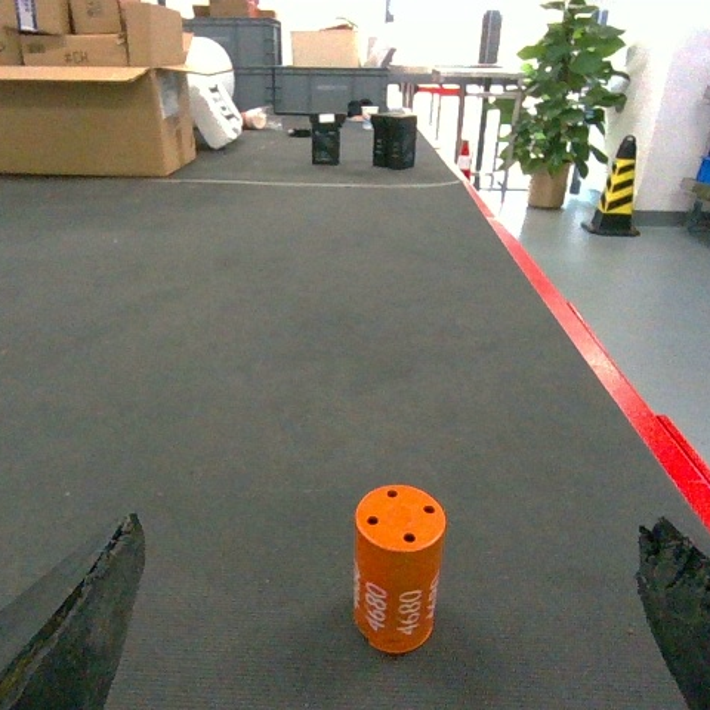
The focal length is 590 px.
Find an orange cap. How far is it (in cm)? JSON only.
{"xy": [400, 568], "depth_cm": 27.6}
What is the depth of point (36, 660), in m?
0.069
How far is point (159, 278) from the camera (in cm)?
81.7
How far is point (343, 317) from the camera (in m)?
0.708
